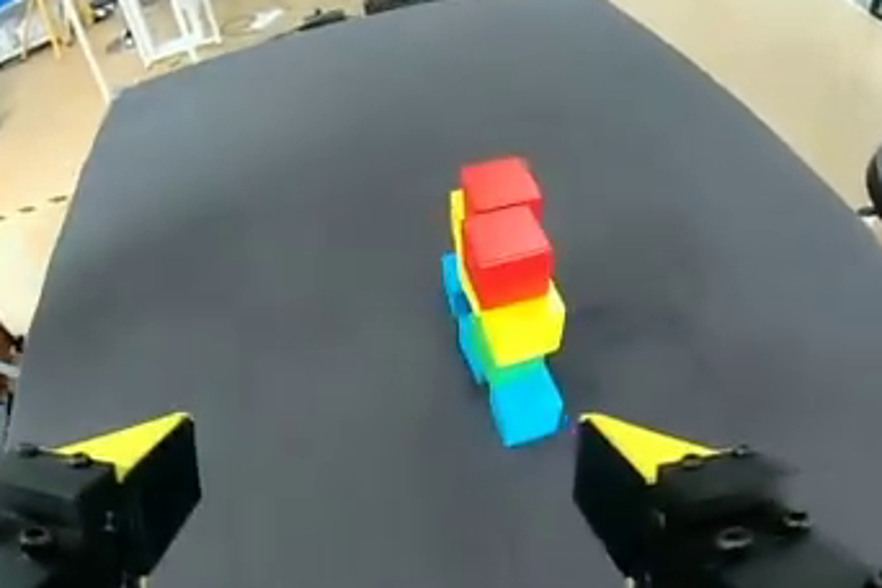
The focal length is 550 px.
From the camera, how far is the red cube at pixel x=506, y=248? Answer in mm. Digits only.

213

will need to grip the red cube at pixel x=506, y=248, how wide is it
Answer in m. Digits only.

0.035

